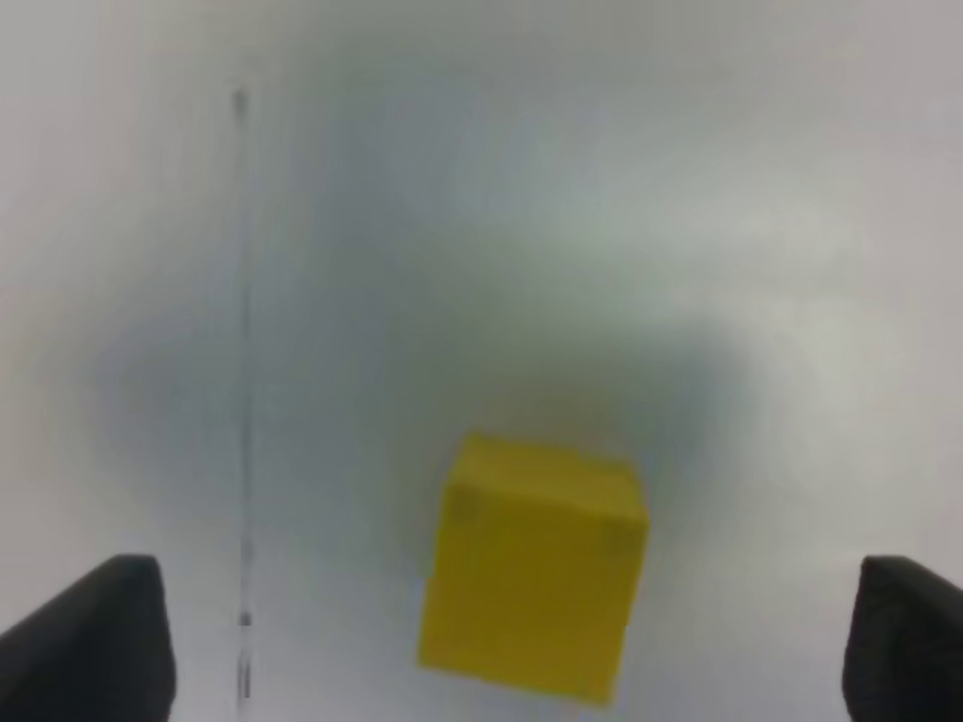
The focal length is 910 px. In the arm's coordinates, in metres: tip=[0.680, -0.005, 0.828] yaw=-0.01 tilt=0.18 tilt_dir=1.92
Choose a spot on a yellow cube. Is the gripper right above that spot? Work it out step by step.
Yellow cube: at (539, 545)
Spot straight below the gripper: (527, 406)
Offset right in the picture ≈ 0.003 m
Offset up in the picture ≈ -0.018 m
Picture right, in the arm's axes = (cos(yaw), sin(yaw)) = (cos(-0.01), sin(-0.01)) = (1.000, -0.010)
Picture up, in the arm's axes = (-sin(yaw), cos(yaw)) = (0.010, 1.000)
Move = offset right * picture right + offset up * picture up = 0.003 * (1.000, -0.010) + (-0.018) * (0.010, 1.000) = (0.003, -0.018) m
New position = tip + move = (0.680, -0.005) + (0.003, -0.018) = (0.683, -0.023) m
Length of the move = sqrt(0.003^2 + (-0.018)^2) = 0.018 m
Lined up (within 0.02 m)? 0.018 < 0.02, so yes
